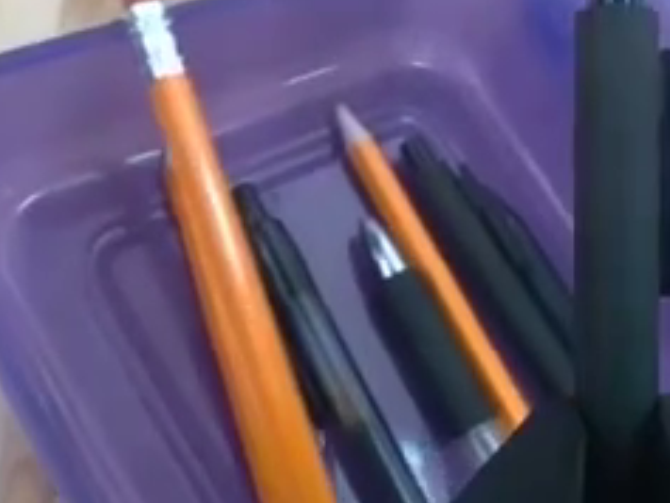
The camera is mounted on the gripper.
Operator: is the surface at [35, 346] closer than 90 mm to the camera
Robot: no
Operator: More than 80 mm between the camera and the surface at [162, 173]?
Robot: yes
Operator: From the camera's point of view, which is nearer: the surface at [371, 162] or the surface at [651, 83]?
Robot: the surface at [651, 83]
